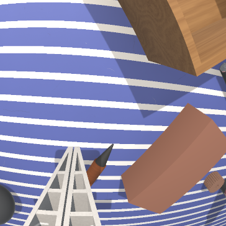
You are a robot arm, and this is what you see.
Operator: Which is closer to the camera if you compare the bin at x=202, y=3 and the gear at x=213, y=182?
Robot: The bin
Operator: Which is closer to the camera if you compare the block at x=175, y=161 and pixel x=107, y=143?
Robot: The block at x=175, y=161
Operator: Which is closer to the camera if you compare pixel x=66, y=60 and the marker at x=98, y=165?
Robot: Pixel x=66, y=60
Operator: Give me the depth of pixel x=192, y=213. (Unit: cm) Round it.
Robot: 28cm
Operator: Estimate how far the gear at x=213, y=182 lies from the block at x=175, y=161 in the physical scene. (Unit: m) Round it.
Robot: 0.13m
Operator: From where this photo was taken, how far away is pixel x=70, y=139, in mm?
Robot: 173mm
